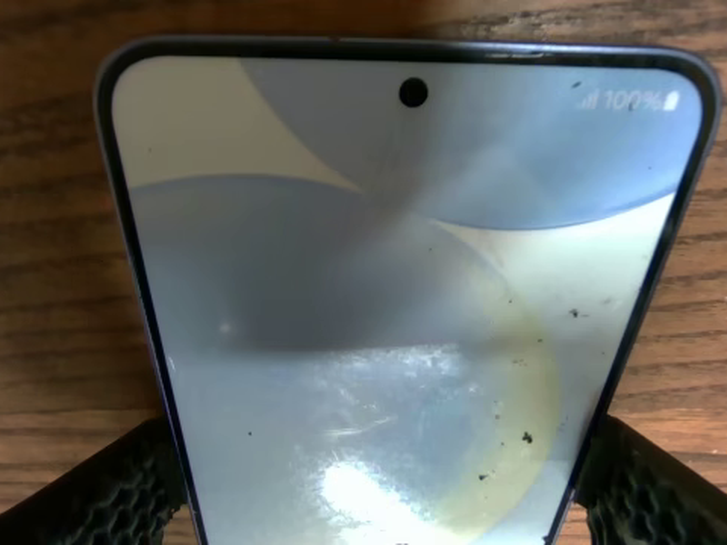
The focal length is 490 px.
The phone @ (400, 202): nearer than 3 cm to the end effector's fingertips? no
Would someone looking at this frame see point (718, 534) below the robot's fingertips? yes
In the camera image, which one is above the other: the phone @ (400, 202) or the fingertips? the phone @ (400, 202)
